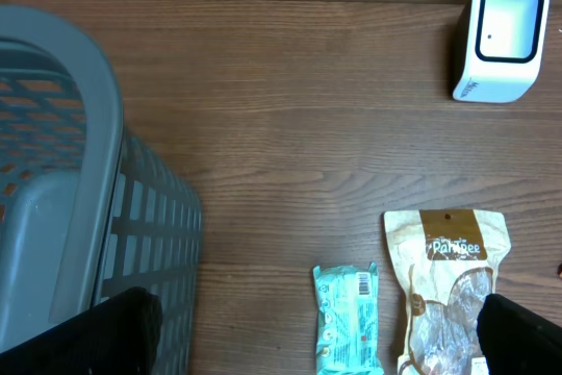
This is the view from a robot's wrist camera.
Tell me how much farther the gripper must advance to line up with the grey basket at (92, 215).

approx. 0.042 m

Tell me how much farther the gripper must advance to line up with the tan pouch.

approx. 0.253 m

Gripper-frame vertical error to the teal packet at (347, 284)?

down by 0.202 m

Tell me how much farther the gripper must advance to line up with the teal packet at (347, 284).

approx. 0.235 m

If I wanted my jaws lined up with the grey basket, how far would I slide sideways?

left by 0.087 m

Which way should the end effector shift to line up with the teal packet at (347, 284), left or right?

right

